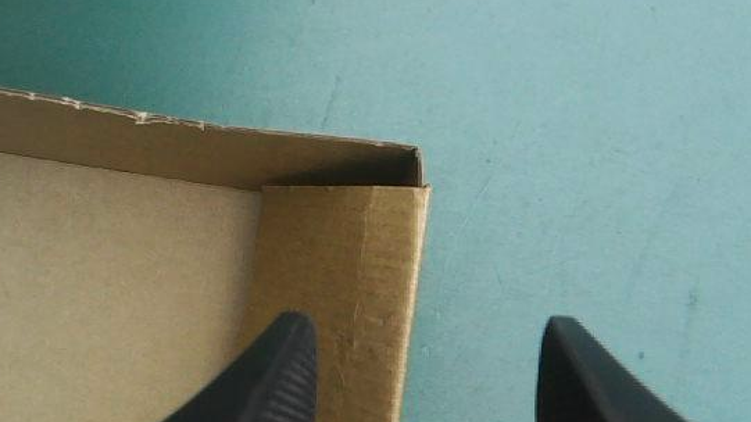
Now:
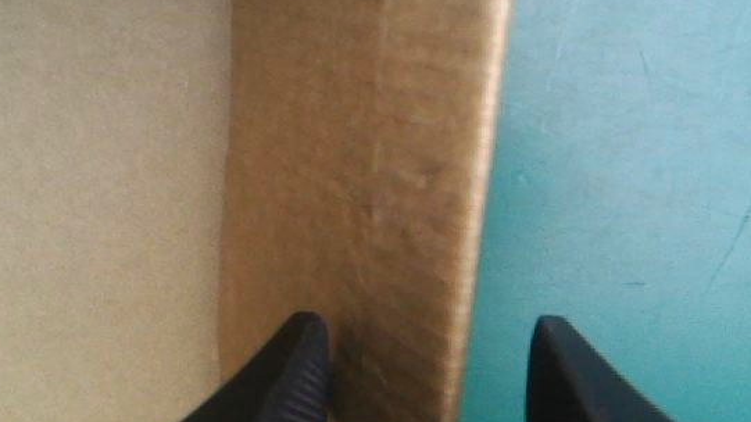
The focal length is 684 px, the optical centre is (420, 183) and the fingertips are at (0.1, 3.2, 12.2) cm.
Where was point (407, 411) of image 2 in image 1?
out of view
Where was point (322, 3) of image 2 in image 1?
[326, 236]
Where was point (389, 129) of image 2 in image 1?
[364, 297]
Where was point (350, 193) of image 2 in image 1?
[339, 335]
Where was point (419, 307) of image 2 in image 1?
[377, 387]
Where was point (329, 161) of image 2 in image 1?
[325, 319]
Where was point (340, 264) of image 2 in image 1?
[331, 375]
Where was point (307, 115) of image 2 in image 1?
[311, 296]
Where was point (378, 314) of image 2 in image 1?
[353, 397]
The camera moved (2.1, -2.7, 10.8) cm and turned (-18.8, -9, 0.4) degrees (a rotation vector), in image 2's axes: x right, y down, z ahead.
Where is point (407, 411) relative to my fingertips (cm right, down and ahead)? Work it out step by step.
Same point in image 1: out of view, so can't triangulate
Estimated depth ~ 10.6 cm
Right of the camera = (x - centre x) * depth / focal length = (407 - 420) * 10.6 / 684 = -0.2 cm
Down from the camera = (y - centre y) * depth / focal length = (411 - 183) * 10.6 / 684 = 3.5 cm
Offset = (right, down, depth) - fingertips = (-0.2, 3.5, 10.6) - (0.1, 3.2, 12.2) = (-0.3, 0.3, -1.6) cm
Between the fingers? yes
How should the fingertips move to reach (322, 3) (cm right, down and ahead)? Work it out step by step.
Same point in image 1: (326, 236)
Lens distortion: small
Corrected for the turn = (326, 236) rotated by (18.8, 9, -0.4) degrees = (433, 8)
Parallax in x = 433 - 322 = 111 px
Pixels from centre = 433 - 420 = 13 px
Depth = (focal length * move right - pixels from centre * move ahead) / parallax = (684 * 2.1 - 13 * 10.8) / 111 = (1436.4 - 140.4) / 111 = 1296 / 111 = 11.7 cm
Right of the camera = (x - centre x) * depth / focal length = (322 - 420) * 11.7 / 684 = -1.7 cm
Down from the camera = (y - centre y) * depth / focal length = (3 - 183) * 11.7 / 684 = -3.1 cm
Offset = (right, down, depth) - fingertips = (-1.7, -3.1, 11.7) - (0.1, 3.2, 12.2) = (-1.8, -6.3, -0.5) cm
Between the fingers? no
